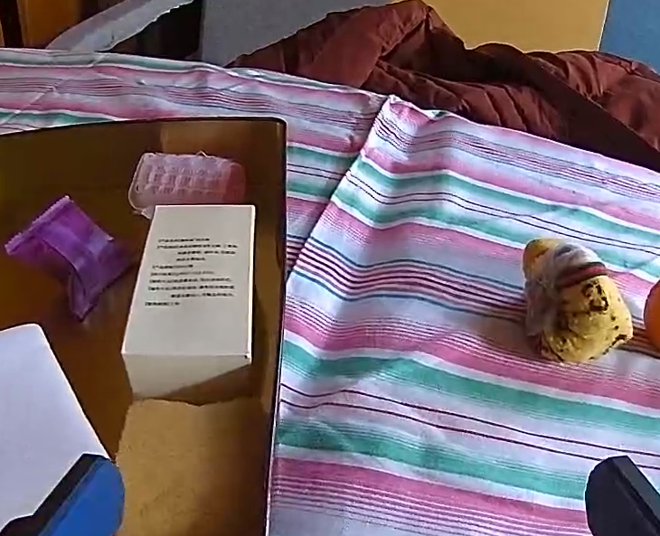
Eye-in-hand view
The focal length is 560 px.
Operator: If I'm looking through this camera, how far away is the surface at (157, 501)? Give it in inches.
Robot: 6.5 in
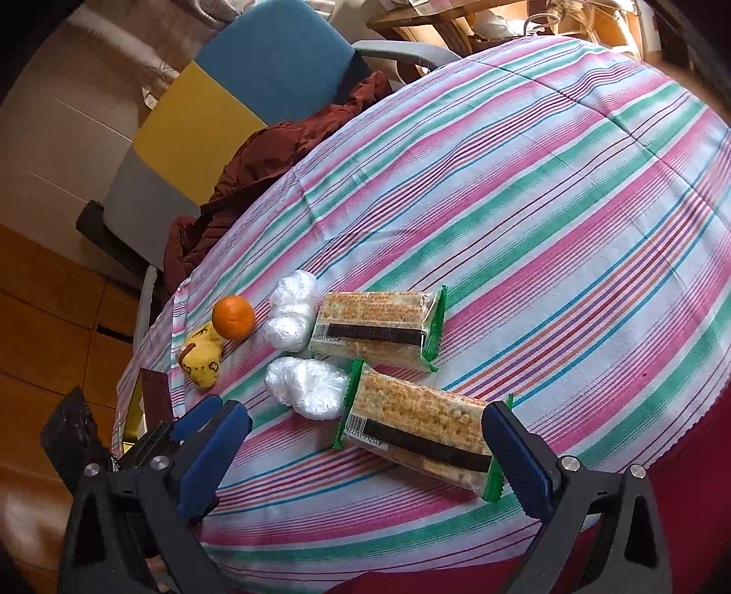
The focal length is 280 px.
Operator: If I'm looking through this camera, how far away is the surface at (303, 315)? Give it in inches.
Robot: 8.8 in
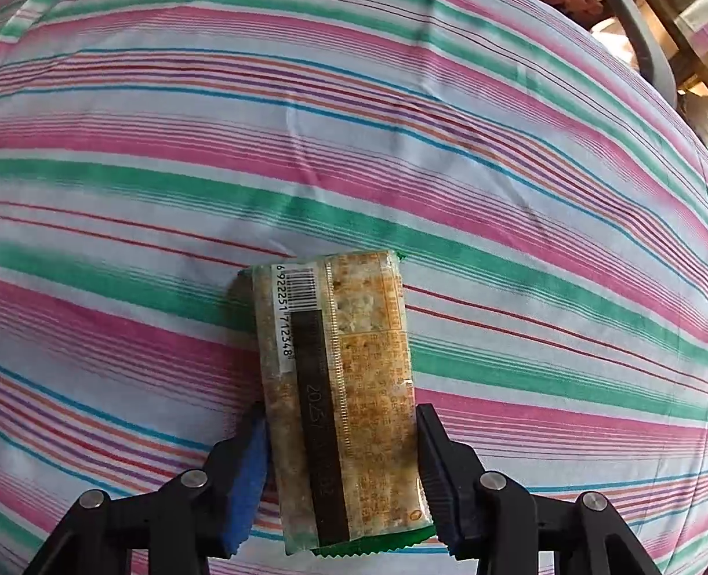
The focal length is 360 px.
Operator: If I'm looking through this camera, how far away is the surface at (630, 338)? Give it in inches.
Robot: 7.2 in
